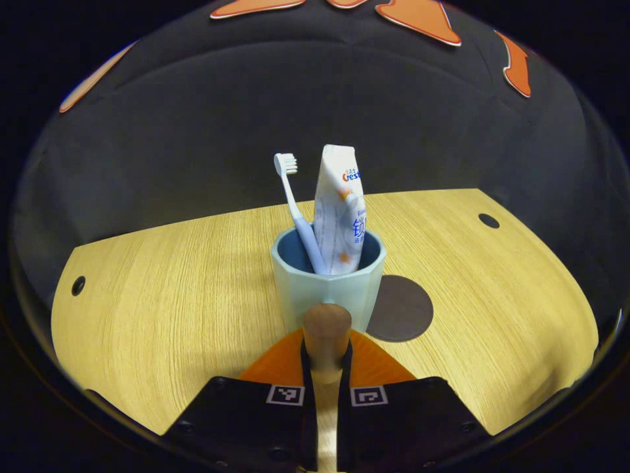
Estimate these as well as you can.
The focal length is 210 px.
Looking at this photo, is pixel [303, 100] farther from the camera than pixel [323, 257]? yes
From the camera, how far is the pale blue cup located at [329, 288]? 117 mm
camera to the wooden desktop located at [177, 295] distance pls 213 mm
What depth would a depth sensor at the camera report for pixel [281, 361]? 85 mm
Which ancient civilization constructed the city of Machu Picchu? Machu Picchu was constructed by the Inca civilization.
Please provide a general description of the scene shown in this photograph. A wide-angle view shows a light wooden surface on which a pale blue cup holds a toothbrush and a tube of toothpaste. A dark backdrop with orange shapes along its upper edge stands behind the surface. Dark and orange gripper parts bearing black-and-white square markers extend into the bottom of the view.
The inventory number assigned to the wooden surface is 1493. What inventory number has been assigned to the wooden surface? The inventory number assigned to the wooden surface is 1493.
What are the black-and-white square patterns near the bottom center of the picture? They are printed square markers attached to the gripper.
